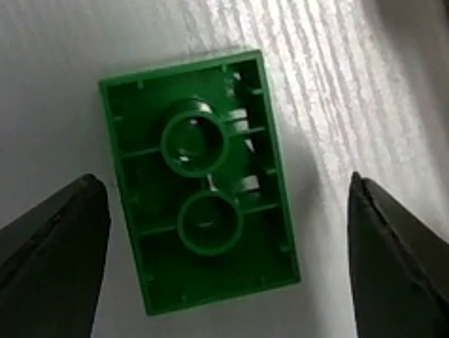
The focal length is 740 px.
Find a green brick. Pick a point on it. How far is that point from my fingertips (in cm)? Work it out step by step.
Where the fingertips would meet: pixel (226, 195), depth: about 14.9 cm
Green brick: pixel (191, 125), depth: about 14.2 cm
Forward = object depth - fingertip depth = 14.2 - 14.9 = -0.7 cm
Right of the fingertips: about -0.6 cm
Down from the fingertips: about -1.4 cm
Straight-line distance = sqrt(forward^2 + right^2 + down^2) = sqrt((-0.7)^2 + (-0.6)^2 + (-1.4)^2) = 1.7 cm
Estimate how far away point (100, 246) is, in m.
0.143
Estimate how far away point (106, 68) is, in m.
0.160
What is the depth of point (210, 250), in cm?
14.2
